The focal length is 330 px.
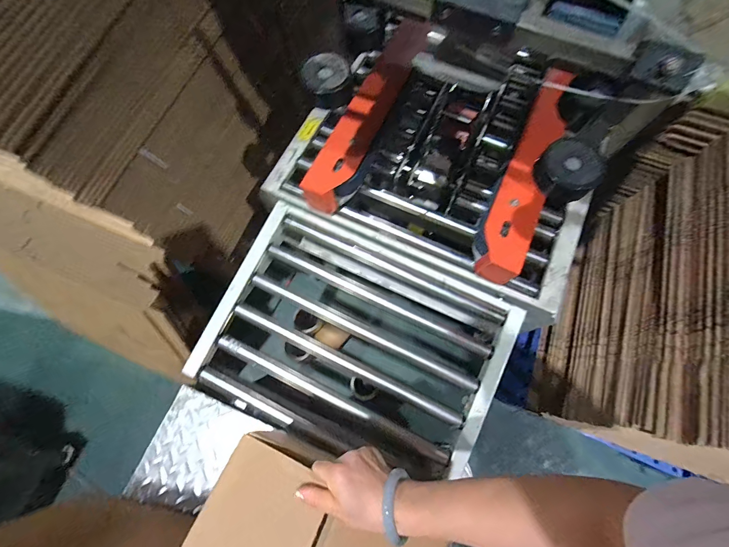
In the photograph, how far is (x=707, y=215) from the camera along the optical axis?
0.605 meters

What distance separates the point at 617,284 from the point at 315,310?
0.730 meters

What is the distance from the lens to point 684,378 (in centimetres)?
56.3

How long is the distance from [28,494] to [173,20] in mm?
1405

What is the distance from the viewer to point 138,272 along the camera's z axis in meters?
0.735

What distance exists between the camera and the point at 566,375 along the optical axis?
0.871 metres

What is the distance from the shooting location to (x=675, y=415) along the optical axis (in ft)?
1.848

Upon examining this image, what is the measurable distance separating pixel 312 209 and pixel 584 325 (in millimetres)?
773

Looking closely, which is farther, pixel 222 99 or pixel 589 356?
pixel 589 356

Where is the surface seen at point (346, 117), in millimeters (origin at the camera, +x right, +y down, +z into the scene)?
(-40, -340, 714)

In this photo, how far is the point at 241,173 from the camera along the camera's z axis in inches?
35.31

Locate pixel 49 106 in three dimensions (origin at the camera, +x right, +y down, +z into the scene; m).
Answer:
(-0.428, -0.227, 0.445)

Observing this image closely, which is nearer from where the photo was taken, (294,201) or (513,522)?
(513,522)

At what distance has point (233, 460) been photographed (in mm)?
423

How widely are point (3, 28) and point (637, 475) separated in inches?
65.17

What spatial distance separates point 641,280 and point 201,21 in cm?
104.7

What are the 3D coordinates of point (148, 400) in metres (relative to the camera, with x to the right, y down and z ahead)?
(-0.868, 0.510, 1.317)

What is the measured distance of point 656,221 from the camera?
72.3 cm

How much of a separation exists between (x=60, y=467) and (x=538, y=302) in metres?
1.531

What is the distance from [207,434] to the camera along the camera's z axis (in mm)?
701

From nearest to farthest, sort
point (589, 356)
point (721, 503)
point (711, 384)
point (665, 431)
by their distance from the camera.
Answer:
point (721, 503) → point (711, 384) → point (665, 431) → point (589, 356)

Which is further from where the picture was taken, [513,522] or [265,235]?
[265,235]

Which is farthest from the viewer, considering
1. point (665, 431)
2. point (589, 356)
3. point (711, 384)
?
point (589, 356)
